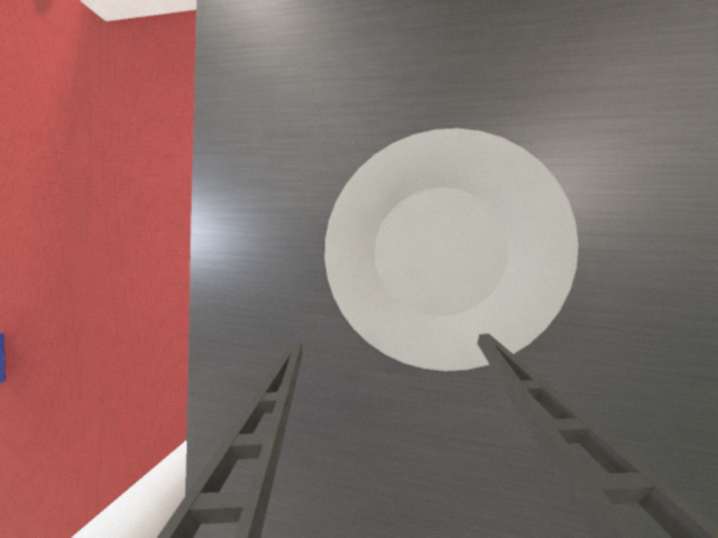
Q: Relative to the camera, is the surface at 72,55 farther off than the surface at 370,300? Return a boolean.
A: True
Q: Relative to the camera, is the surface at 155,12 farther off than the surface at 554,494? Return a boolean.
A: True
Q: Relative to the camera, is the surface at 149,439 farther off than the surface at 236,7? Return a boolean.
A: True
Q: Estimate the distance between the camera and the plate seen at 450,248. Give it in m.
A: 0.181 meters from the camera.
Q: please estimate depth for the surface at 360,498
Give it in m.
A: It's 0.207 meters away.
